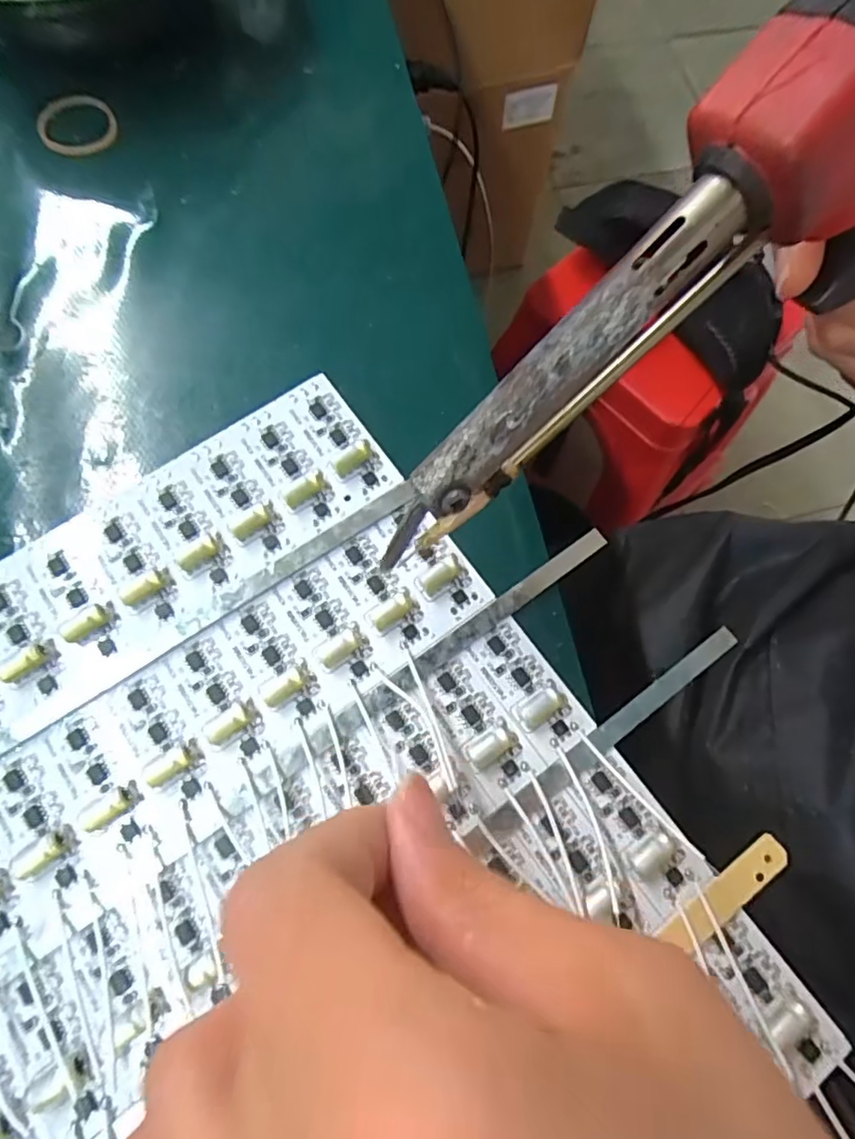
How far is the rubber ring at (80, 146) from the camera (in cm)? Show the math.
Edge pixels: (36, 126), (119, 126)
Actual span ≈ 3.2 cm
Span in pixels = 119 - 36 = 83 px
Focal length ≈ 600 px
Depth = focal length * actual span / span in pixels = 600 * 3.2 / 83 = 23.1 cm
